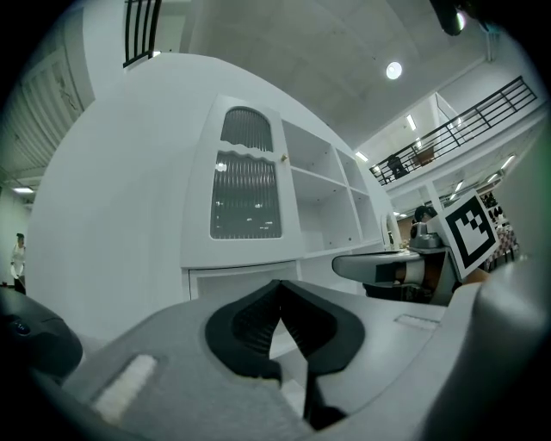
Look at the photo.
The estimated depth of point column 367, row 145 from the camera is 4.275 meters.
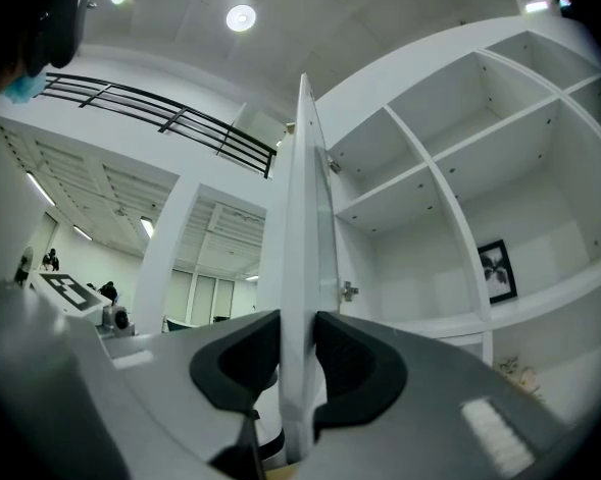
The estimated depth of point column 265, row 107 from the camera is 2.544 meters.
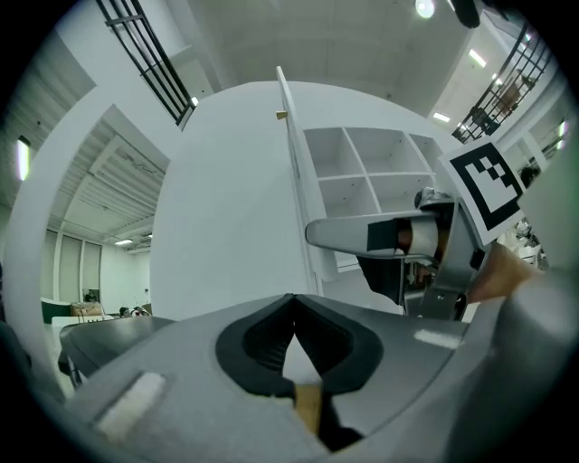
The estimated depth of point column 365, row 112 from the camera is 0.915 meters.
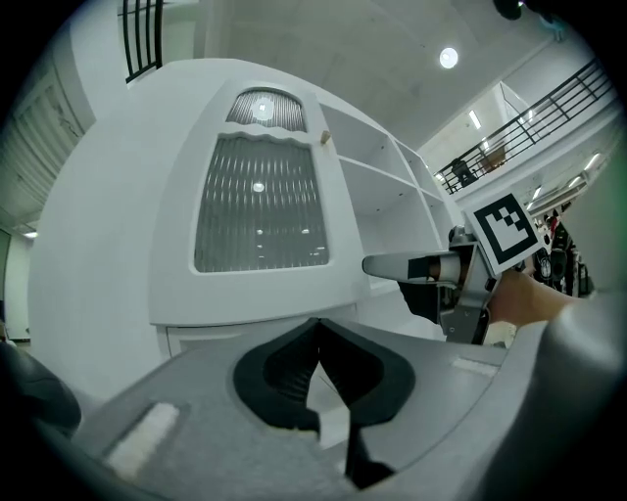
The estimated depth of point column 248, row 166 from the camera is 0.206 meters.
